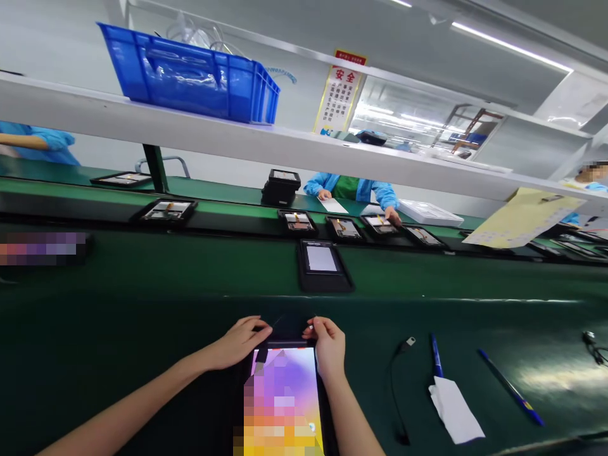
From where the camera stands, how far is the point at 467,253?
0.98 metres

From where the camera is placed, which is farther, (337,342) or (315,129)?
(315,129)

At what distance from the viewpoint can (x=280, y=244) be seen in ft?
2.38

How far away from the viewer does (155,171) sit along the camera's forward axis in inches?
34.64

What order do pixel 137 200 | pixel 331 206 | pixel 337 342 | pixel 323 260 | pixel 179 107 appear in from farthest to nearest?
pixel 331 206 → pixel 137 200 → pixel 323 260 → pixel 179 107 → pixel 337 342

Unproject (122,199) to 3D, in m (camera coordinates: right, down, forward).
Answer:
(-0.717, -0.151, 0.841)

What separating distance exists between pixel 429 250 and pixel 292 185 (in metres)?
0.77

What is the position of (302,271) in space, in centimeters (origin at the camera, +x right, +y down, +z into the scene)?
(-0.3, 17.6, 61.4)

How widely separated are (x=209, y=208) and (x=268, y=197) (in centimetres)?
28.6

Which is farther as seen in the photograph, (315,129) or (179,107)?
(315,129)

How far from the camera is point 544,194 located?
0.35 metres

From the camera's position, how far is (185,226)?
0.76 m

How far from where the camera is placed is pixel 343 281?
0.60 metres

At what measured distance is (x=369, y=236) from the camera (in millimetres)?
931

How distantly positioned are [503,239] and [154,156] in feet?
3.88

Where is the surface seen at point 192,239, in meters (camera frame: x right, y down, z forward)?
(-0.366, 0.052, 0.685)

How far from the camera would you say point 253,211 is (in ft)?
3.30

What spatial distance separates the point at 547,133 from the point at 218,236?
9.843ft

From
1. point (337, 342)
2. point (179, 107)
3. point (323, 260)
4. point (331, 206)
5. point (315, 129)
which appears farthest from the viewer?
point (315, 129)

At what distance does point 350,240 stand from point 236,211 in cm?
56.1

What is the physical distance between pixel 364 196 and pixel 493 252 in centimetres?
87.6

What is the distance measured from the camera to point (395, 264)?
2.399 feet
